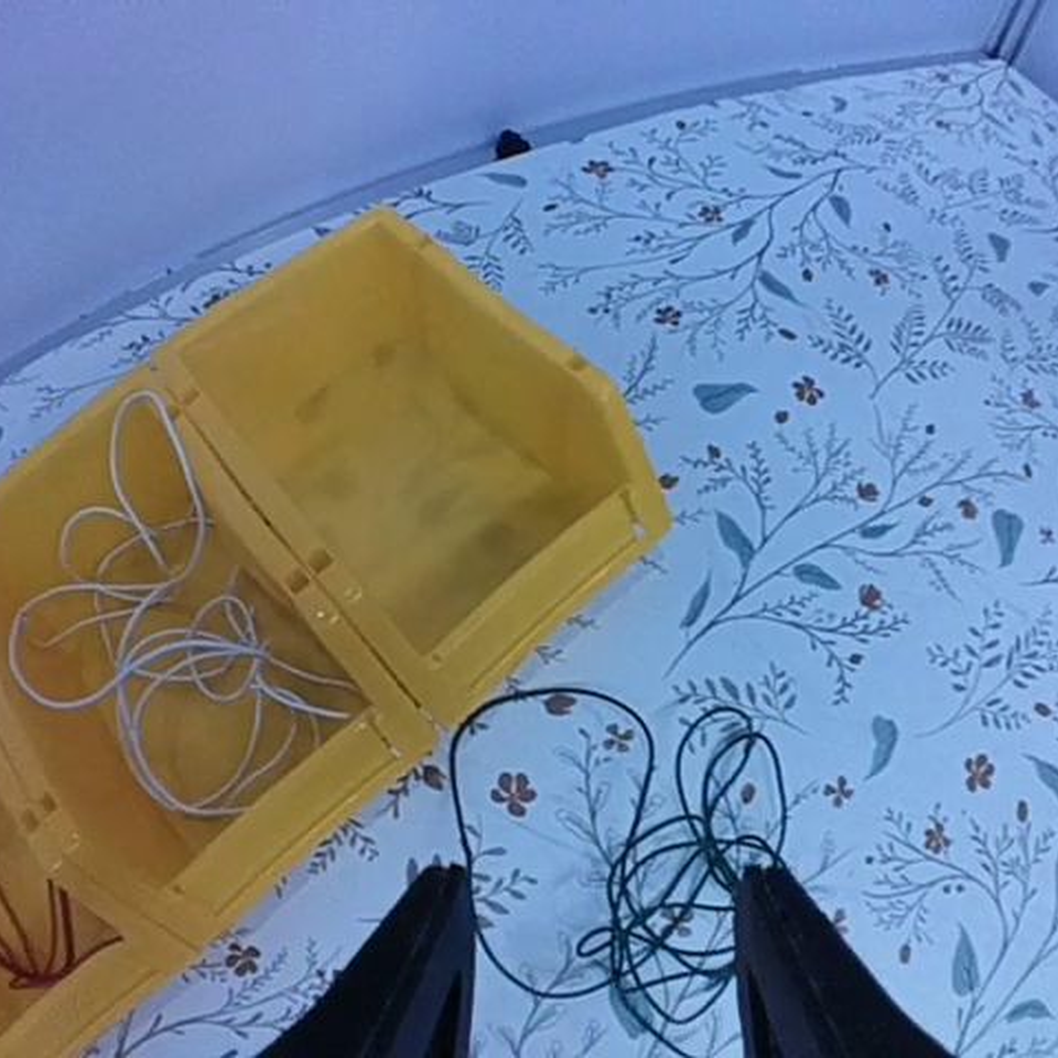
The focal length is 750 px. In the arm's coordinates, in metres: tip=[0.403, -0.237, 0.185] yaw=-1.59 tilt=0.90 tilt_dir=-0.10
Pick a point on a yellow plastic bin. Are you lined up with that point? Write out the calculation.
Yellow plastic bin: pixel (439, 457)
Going straight down, the gripper lands at: (556, 873)
Error right in the image ≈ -0.055 m
Error up in the image ≈ 0.173 m
Image right, in the arm's axes = (cos(yaw), sin(yaw)) = (cos(-1.59), sin(-1.59)) = (-0.019, -1.000)
Image up, in the arm's axes = (-sin(yaw), cos(yaw)) = (1.000, -0.019)
Move = error right * image right + error up * image up = -0.055 * (-0.019, -1.000) + 0.173 * (1.000, -0.019) = (0.174, 0.052) m
New position = tip + move = (0.403, -0.237) + (0.174, 0.052) = (0.577, -0.185) m
Length of the move = sqrt(0.174^2 + 0.052^2) = 0.182 m
Lined up (within 0.02 m)? 0.182 >= 0.02, so no
